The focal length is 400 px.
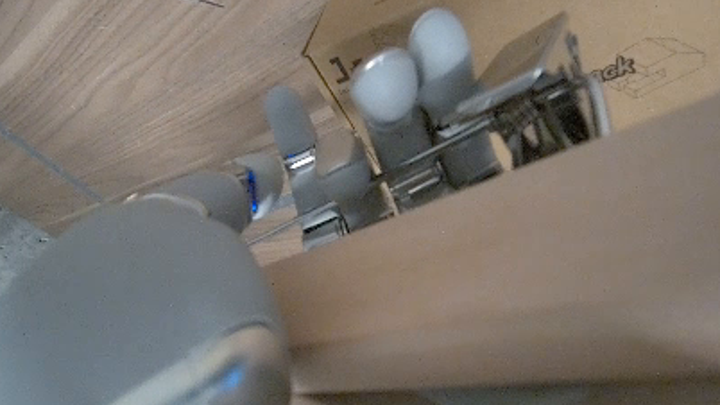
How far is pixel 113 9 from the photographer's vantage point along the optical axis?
1.052ft

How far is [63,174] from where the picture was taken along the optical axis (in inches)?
20.77

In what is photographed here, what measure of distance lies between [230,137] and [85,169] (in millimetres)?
248

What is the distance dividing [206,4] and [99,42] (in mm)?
126

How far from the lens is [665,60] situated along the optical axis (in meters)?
0.196

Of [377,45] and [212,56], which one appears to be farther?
[212,56]

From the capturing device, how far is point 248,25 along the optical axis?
0.307m

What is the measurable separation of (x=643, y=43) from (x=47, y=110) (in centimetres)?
53.8

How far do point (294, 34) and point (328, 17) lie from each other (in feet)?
0.192

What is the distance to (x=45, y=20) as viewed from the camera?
343 millimetres

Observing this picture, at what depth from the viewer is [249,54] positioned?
32.5 centimetres

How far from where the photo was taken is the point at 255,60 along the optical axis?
32.8 centimetres

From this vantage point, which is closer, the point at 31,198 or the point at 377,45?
the point at 377,45

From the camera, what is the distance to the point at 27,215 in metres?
0.652

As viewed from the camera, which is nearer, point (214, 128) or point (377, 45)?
point (377, 45)

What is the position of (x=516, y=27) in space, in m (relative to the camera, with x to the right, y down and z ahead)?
(0.078, -0.079, 0.200)

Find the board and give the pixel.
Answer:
(595,258)

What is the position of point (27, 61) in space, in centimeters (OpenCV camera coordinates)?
(-32.6, -12.7, 38.5)
